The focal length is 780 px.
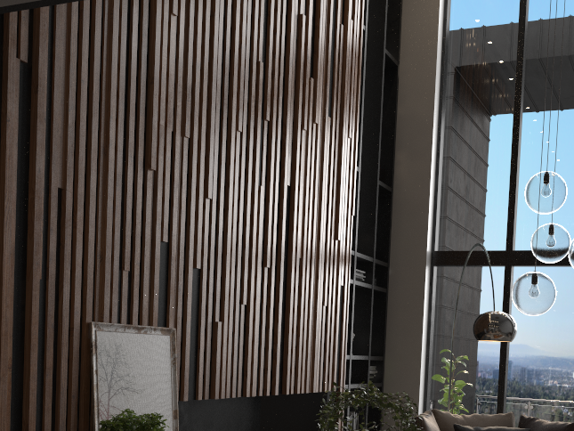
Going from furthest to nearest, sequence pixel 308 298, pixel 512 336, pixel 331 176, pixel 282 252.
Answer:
pixel 331 176 > pixel 308 298 > pixel 282 252 > pixel 512 336

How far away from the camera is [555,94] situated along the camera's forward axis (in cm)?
839

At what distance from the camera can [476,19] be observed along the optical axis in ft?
29.4

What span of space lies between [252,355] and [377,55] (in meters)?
4.15

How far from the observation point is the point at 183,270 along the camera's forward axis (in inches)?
194

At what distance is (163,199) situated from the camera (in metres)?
4.79

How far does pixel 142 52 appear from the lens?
4.70 metres

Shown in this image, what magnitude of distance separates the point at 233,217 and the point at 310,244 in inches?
46.5

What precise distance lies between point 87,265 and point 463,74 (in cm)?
587

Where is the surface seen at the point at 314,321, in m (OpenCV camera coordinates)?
(0.23, 0.88, 6.53)

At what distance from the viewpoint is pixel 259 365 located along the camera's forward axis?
18.7ft

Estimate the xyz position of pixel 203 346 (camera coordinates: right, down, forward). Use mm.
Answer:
(-545, 838, 5043)

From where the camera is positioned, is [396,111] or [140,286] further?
[396,111]

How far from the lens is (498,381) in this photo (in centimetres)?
798

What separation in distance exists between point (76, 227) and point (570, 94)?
5.95 metres

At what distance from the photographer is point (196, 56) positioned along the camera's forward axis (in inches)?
203

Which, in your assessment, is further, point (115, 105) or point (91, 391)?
point (115, 105)

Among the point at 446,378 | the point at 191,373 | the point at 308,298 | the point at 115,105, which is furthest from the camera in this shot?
the point at 446,378

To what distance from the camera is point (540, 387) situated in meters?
7.87

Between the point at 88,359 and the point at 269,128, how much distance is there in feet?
8.21

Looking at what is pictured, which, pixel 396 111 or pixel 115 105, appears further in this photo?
pixel 396 111

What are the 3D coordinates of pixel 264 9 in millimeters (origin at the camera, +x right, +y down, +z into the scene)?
(-142, -1419, 6013)

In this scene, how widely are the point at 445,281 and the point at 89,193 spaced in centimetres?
521
